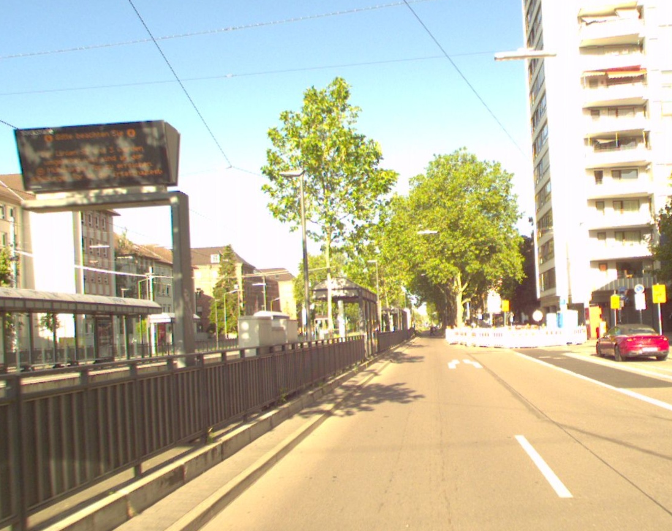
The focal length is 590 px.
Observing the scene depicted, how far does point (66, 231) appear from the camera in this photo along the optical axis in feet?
236

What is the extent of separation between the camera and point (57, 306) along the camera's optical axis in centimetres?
2255

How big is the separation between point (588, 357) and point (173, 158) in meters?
20.9

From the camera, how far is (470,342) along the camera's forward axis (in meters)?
40.3

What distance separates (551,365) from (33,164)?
17.4 metres

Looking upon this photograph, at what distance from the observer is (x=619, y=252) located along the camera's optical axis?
48666 mm

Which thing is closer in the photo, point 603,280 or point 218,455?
point 218,455

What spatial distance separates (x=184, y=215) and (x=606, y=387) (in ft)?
33.5

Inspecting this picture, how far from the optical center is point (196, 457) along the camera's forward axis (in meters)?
5.88

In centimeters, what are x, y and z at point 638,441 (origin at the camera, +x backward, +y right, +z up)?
(-686, 382, -218)

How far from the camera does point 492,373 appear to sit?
57.6ft

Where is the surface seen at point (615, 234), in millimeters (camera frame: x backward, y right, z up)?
(-50719, 25191, 2783)

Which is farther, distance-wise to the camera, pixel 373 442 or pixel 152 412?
pixel 373 442

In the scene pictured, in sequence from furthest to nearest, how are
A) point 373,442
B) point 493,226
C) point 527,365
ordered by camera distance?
point 493,226, point 527,365, point 373,442

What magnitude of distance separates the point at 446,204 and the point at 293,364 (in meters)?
52.6

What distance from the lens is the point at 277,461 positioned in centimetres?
670

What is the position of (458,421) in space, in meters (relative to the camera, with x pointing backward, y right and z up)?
(-8.90, 1.93, -2.39)

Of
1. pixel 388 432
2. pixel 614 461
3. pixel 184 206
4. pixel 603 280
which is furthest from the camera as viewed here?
pixel 603 280

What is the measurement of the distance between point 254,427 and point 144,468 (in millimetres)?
2613

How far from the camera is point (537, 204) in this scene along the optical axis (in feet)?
199

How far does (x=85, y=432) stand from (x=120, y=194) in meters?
3.28

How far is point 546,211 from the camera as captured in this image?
185ft

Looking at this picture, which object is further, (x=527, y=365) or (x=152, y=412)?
(x=527, y=365)
